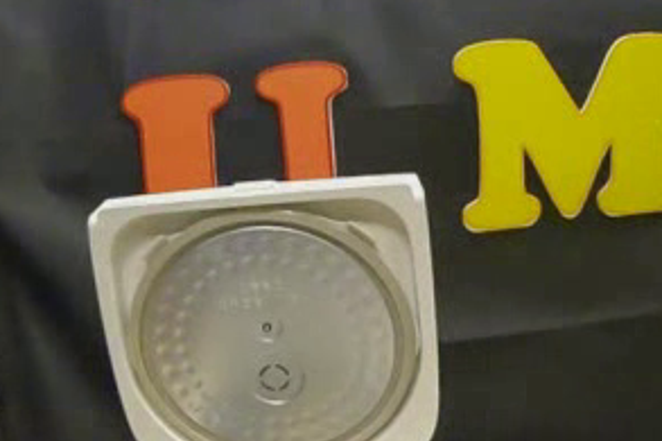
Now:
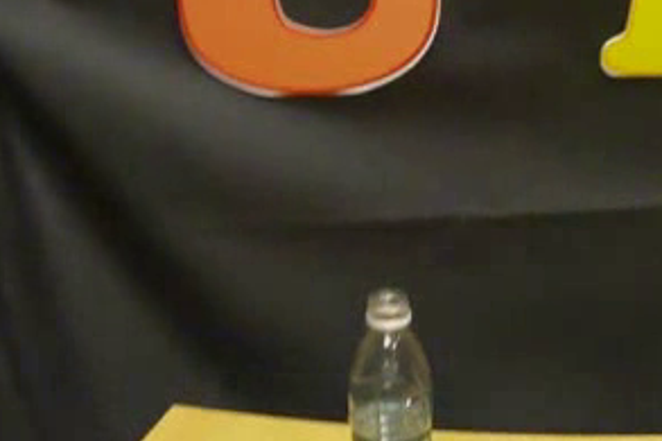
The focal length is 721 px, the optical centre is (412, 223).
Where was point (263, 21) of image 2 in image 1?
hidden
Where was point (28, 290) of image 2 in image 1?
[27, 418]
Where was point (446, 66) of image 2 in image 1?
hidden
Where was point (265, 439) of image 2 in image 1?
out of view
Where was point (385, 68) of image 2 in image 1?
hidden
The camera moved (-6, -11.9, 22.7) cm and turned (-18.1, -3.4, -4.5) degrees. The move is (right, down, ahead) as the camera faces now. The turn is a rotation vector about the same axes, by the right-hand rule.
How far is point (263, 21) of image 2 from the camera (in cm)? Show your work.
Same point in image 1: hidden, so can't triangulate
Depth by eye: about 72.4 cm
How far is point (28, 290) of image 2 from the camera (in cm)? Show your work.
Same point in image 1: (27, 418)
Lens distortion: too large to triangulate
Depth by eye: about 80.0 cm
